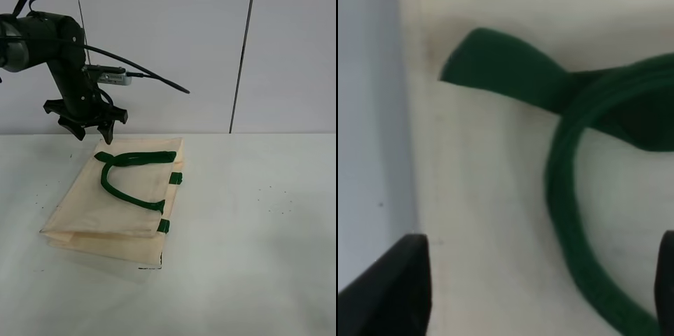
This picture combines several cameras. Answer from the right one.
[request] How long is a straight line from the fingertips to the green handle @ (562, 178)? I need it in cm. Digits only.
[reply] 12.0
[request] Align with the cream fabric @ (488, 196): left or right?
[reply] left
[request] How far does the arm still need to advance before the fingertips are even with the cream fabric @ (488, 196)? I need it in cm. Digits only.
[reply] 12.0
